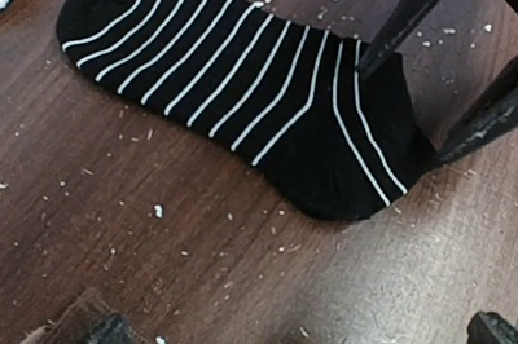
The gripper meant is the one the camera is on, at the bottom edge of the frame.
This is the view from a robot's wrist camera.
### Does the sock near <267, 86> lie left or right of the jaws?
Left.

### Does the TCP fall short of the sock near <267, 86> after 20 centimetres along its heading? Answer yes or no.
No

